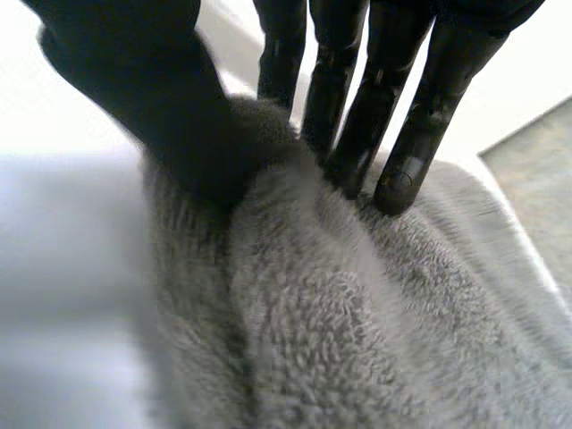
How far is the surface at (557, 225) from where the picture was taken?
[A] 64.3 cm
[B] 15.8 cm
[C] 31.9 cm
A
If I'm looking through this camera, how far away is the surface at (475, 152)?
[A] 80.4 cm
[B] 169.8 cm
A
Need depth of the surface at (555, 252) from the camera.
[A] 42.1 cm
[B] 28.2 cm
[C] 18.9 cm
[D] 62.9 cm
D
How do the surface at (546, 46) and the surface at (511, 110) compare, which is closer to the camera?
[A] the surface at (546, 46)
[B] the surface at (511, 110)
A
